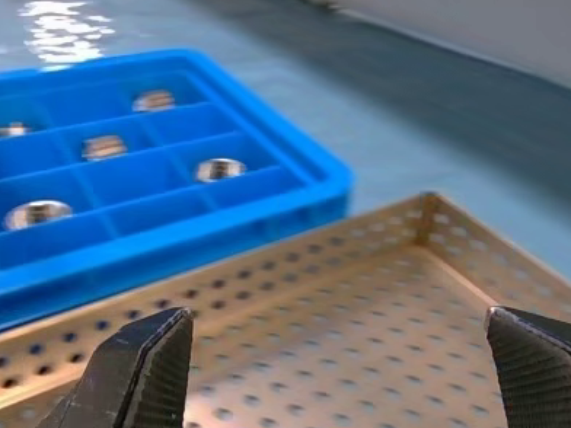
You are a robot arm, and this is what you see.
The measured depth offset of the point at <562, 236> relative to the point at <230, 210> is 8.8 cm.
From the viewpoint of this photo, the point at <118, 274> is 24.9 cm away.
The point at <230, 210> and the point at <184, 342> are 18.7 cm apart.
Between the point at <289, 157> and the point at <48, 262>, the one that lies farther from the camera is the point at <289, 157>.
